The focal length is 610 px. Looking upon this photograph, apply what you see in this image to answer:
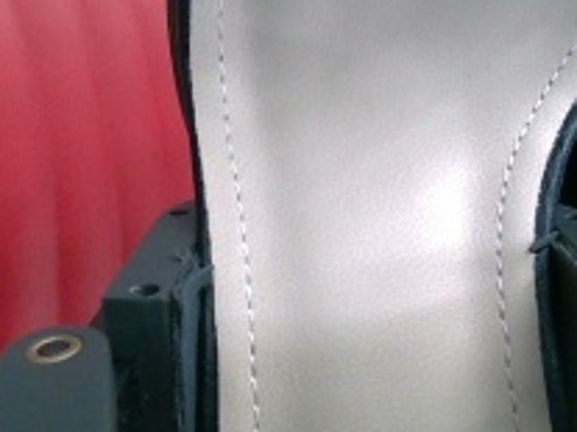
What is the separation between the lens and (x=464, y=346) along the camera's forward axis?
8.4cm

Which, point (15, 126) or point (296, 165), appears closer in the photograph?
point (296, 165)

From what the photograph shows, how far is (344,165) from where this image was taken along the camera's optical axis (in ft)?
0.29

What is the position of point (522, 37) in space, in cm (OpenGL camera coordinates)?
(3.6, 2.7, -9.2)

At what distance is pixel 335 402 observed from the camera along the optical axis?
0.271 ft

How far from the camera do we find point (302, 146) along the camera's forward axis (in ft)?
0.29

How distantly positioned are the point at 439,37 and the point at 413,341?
0.05 m

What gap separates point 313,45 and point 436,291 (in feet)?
0.13

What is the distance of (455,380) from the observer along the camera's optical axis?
0.273 ft

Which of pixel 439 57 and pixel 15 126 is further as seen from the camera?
pixel 15 126

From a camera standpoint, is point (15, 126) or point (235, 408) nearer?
point (235, 408)

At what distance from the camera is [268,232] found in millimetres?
88

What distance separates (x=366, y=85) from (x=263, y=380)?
0.150 feet

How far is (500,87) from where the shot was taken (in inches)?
3.61

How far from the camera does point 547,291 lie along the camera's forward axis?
0.09 m

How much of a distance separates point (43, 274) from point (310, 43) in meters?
0.11

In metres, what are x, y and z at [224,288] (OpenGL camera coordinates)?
(-0.009, -0.010, -0.086)

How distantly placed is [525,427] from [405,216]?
0.114ft

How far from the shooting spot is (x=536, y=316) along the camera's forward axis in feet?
0.28

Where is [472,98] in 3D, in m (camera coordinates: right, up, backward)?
(0.028, 0.018, -0.092)
